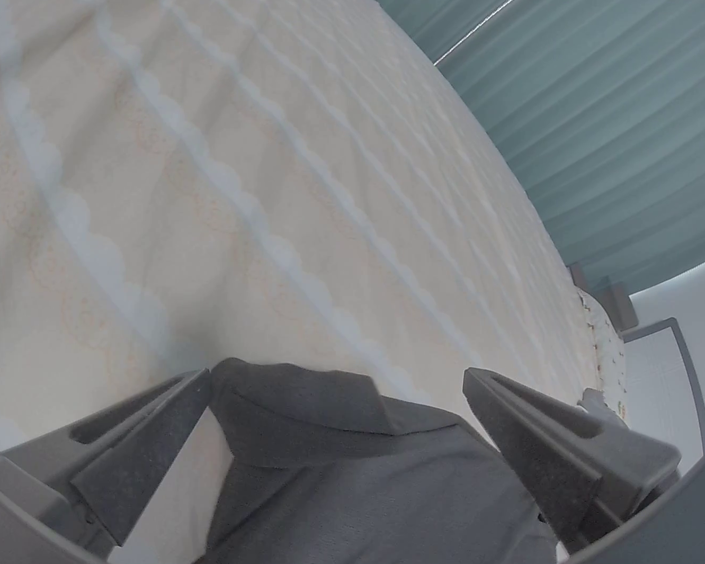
Q1. Checking: how far is the surface at [392, 214] from my camera right now?
A1. Its depth is about 23.5 cm.

Q2. How far back from the lens is the surface at [454, 268]?
A2. Looks like 28.2 cm.

Q3. Depth estimate for the surface at [558, 178], please.
A3. 112.4 cm.

Q4. In terms of distance to the camera, which is greater: the surface at [359, 345] or the surface at [462, 248]?
A4. The surface at [462, 248] is further.

Q5. I'm checking: the surface at [269, 185] further than 30 cm from the camera? True or false?
A5. False.

Q6. How far does the surface at [454, 268] sit from the surface at [558, 178]?
A6. That's roughly 134.0 cm.

Q7. is the camera less than 3.3 cm away from the surface at [159, 394]
True or false?
A7. False.

